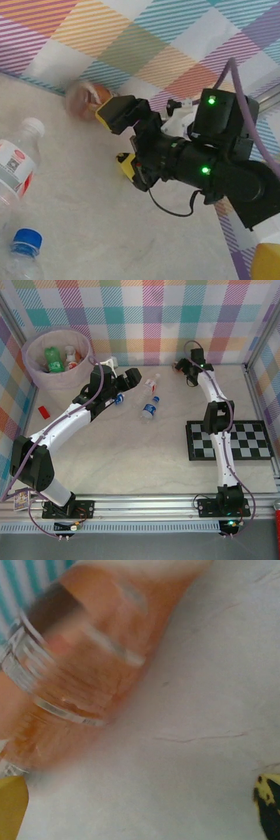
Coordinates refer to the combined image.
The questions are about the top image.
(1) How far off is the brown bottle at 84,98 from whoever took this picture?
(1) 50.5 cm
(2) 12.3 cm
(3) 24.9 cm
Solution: 1
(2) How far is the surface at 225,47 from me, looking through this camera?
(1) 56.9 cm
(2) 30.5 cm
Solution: 1
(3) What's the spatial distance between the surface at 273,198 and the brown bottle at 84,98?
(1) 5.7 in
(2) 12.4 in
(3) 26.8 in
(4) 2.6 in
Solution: 2
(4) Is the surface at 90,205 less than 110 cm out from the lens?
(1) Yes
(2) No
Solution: 1
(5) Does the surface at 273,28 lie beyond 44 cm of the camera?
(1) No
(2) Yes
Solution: 2
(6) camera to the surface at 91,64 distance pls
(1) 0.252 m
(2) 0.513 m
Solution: 2
